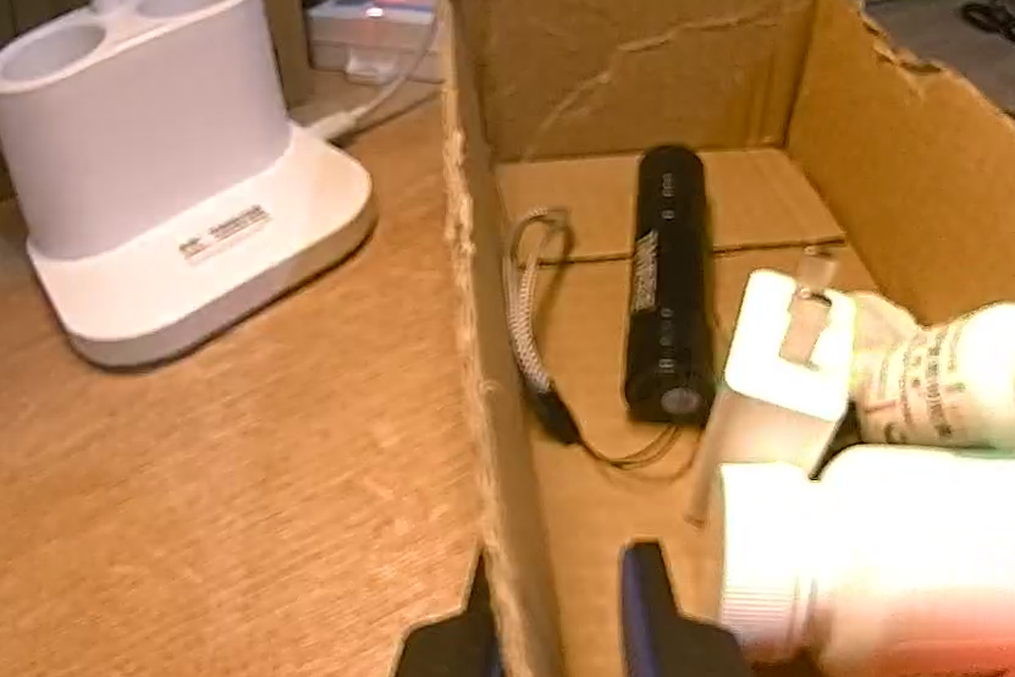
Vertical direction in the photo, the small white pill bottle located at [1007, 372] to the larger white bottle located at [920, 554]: down.
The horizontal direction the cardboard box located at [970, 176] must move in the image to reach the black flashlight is left.
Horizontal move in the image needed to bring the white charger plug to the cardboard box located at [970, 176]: right.
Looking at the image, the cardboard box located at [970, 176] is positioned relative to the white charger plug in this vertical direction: up.
